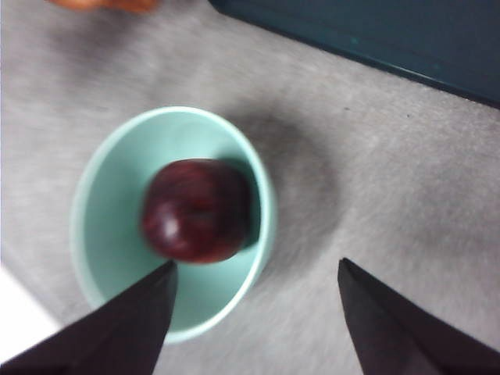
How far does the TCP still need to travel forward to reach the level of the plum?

That'd be 2.1 inches.

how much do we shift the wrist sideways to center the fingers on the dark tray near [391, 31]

I'd say 3.0 inches right.

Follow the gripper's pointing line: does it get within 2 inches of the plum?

yep

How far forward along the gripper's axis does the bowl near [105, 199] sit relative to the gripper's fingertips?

Looks like 3.2 inches.

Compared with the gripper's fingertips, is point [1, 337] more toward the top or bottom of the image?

Point [1, 337] is closer to the bottom edge than the gripper's fingertips.

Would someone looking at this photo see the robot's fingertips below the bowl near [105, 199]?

Yep.

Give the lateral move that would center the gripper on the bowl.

Should be 3.4 inches left.

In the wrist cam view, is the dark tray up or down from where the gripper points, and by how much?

Should be 3.2 inches up.

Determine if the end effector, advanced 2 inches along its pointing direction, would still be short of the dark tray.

yep

